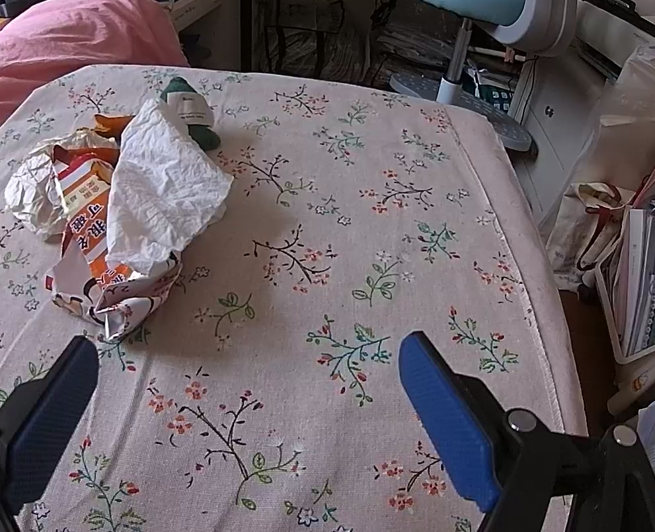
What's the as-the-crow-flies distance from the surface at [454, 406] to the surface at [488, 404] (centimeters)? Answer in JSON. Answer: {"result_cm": 0.8}
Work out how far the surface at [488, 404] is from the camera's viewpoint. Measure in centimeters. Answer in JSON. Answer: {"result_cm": 8.6}
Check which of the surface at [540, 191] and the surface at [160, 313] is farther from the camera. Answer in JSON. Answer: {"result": "surface at [540, 191]"}
